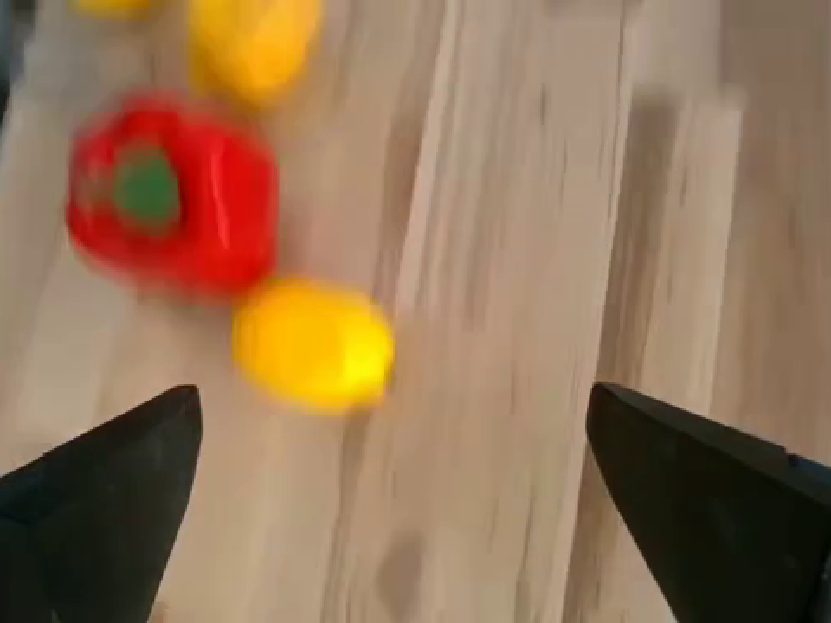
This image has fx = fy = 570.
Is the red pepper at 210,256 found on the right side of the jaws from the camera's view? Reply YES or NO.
NO
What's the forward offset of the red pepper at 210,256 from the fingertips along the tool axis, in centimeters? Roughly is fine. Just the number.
10
